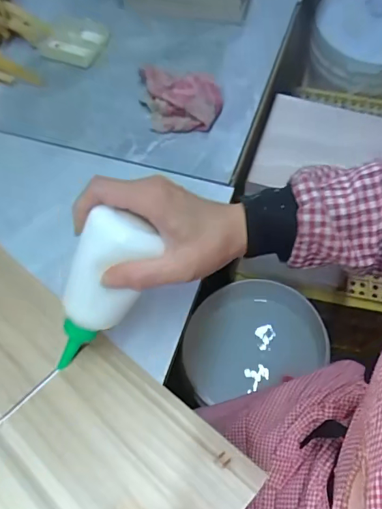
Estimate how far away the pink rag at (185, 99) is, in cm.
53.1
